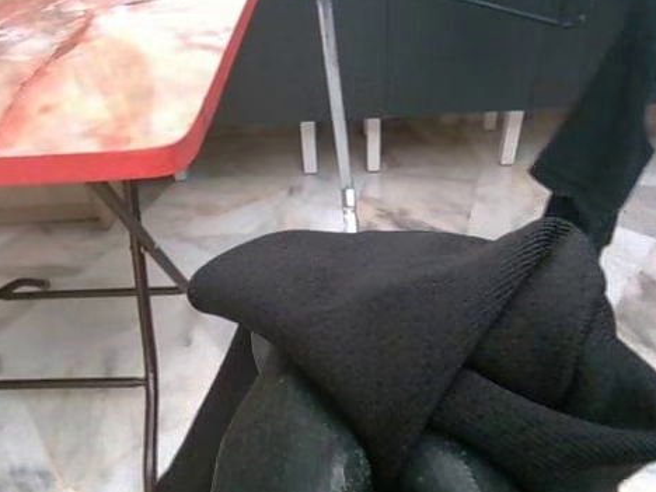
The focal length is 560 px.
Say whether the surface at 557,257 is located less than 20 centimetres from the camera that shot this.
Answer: yes
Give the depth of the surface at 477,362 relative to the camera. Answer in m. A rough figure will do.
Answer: Close to 0.07 metres.
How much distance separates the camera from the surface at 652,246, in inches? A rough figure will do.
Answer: It's roughly 53 inches from the lens.
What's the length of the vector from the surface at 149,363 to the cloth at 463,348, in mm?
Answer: About 895 millimetres, straight-line.
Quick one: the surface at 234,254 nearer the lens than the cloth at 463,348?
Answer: no
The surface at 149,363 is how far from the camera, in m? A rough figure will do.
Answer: Somewhere near 0.89 metres.
